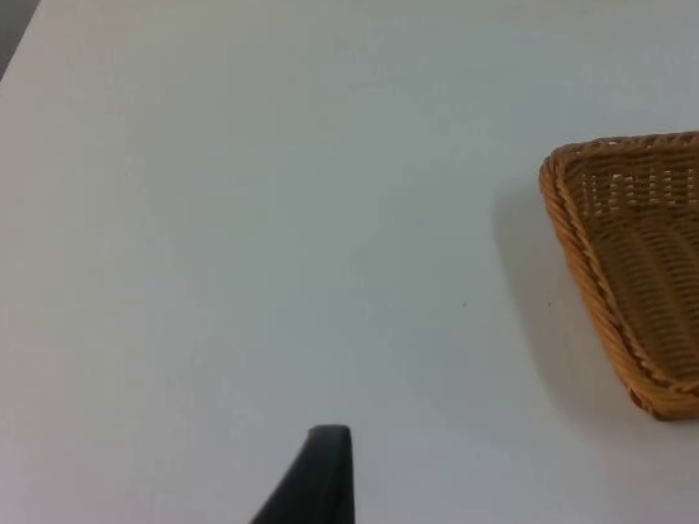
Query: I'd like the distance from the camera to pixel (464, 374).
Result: 46.1 centimeters
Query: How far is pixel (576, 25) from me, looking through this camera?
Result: 70.3 centimeters
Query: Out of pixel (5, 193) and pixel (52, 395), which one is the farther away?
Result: pixel (5, 193)
